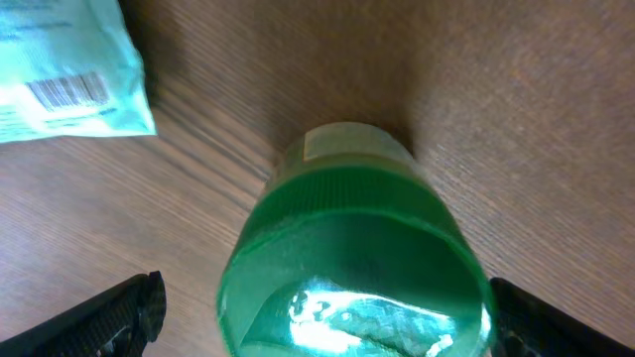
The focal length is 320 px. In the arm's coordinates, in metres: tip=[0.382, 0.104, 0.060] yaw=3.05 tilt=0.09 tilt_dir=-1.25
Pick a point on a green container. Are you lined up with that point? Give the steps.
Green container: pixel (355, 281)
Going straight down, the gripper lands at: (313, 295)
Offset right in the image: about 0.011 m
Offset up in the image: about 0.016 m
Image right, in the arm's axes = (cos(yaw), sin(yaw)) = (cos(3.05), sin(3.05)) = (-0.996, 0.091)
Image up, in the arm's axes = (-sin(yaw), cos(yaw)) = (-0.091, -0.996)
Move = offset right * image right + offset up * image up = 0.011 * (-0.996, 0.091) + 0.016 * (-0.091, -0.996) = (-0.012, -0.015) m
Target = tip + move = (0.382, 0.104) + (-0.012, -0.015) = (0.370, 0.089) m
Length of the move = sqrt((-0.012)^2 + (-0.015)^2) = 0.019 m
Lined up (within 0.02 m)? 0.019 < 0.02, so yes
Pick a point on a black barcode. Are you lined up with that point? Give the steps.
Black barcode: pixel (77, 90)
Going straight down, the gripper lands at: (313, 295)
Offset right in the image: about -0.091 m
Offset up in the image: about 0.054 m
Image right, in the arm's axes = (cos(yaw), sin(yaw)) = (cos(3.05), sin(3.05)) = (-0.996, 0.091)
Image up, in the arm's axes = (-sin(yaw), cos(yaw)) = (-0.091, -0.996)
Move = offset right * image right + offset up * image up = -0.091 * (-0.996, 0.091) + 0.054 * (-0.091, -0.996) = (0.086, -0.062) m
Target = tip + move = (0.382, 0.104) + (0.086, -0.062) = (0.468, 0.042) m
Length of the move = sqrt(0.086^2 + (-0.062)^2) = 0.106 m
Lined up (within 0.02 m)? 0.106 >= 0.02, so no
